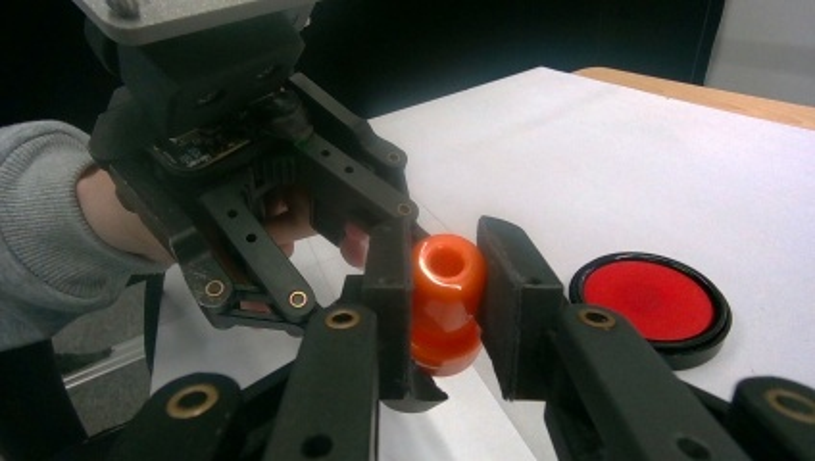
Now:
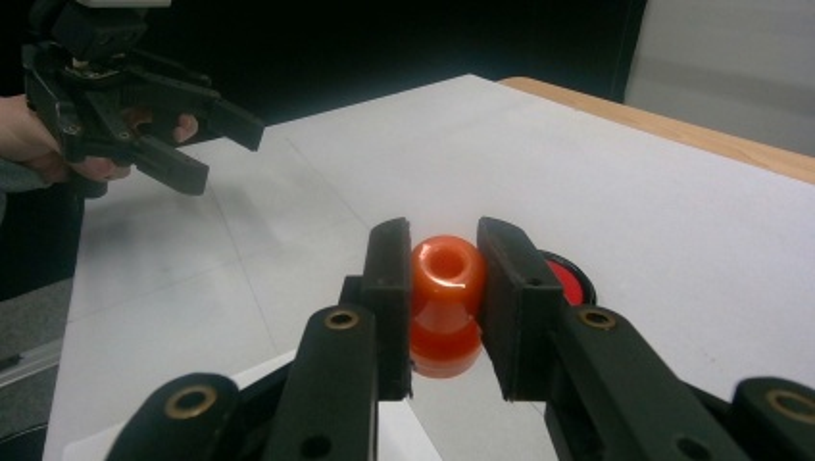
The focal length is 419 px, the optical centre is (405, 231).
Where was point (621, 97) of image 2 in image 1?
[701, 85]
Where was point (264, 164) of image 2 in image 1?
hidden
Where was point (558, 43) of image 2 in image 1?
[630, 30]
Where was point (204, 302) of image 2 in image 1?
hidden
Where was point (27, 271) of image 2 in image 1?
hidden
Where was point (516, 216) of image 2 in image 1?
[613, 215]
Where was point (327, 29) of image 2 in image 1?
[390, 30]
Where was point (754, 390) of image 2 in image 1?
on the gripper
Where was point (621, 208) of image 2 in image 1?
[742, 204]
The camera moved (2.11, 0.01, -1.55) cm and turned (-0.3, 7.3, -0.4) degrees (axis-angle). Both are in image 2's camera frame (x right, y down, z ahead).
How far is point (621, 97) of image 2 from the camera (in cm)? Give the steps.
Match in image 1: (701, 85)
Lens distortion: small
Corrected for the turn = (701, 85) rotated by (0.3, -7.3, 0.4) degrees = (629, 95)
Parallax in x = 629 − 621 = 8 px, too small to triangulate
Depth by eye ≈ 158.4 cm
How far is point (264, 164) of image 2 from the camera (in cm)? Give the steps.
Match in image 1: hidden, so can't triangulate
Depth by eye ≈ 41.4 cm
